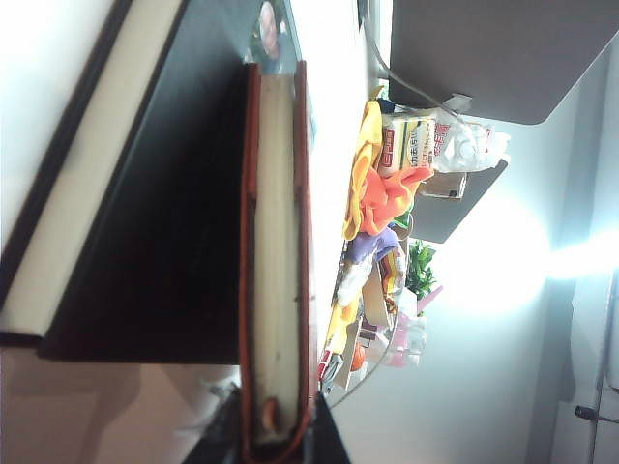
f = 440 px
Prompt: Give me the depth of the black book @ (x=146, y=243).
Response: 5.2in.

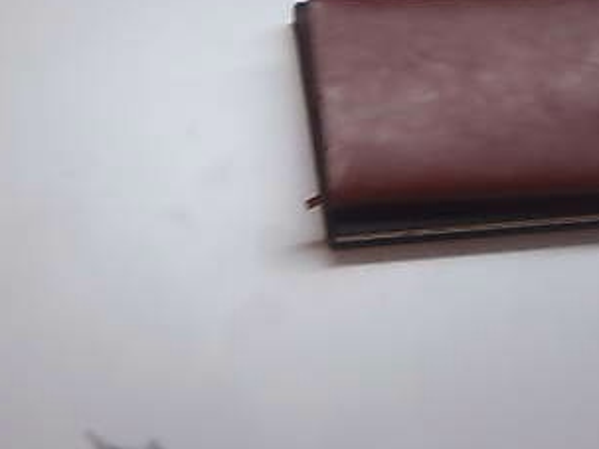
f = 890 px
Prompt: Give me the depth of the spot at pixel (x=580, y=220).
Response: 22.6in.

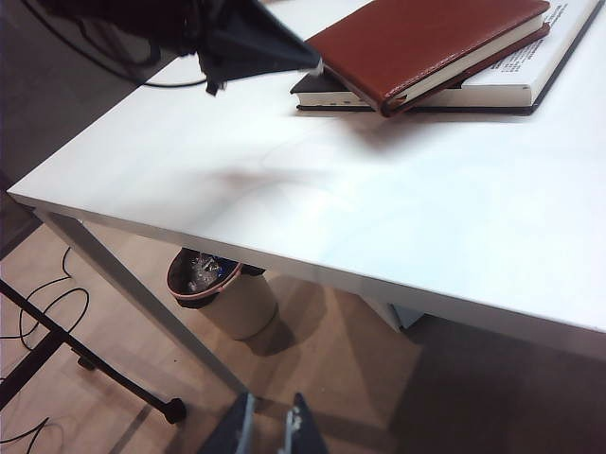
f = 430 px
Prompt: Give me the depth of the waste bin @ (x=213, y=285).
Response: 44.6in.

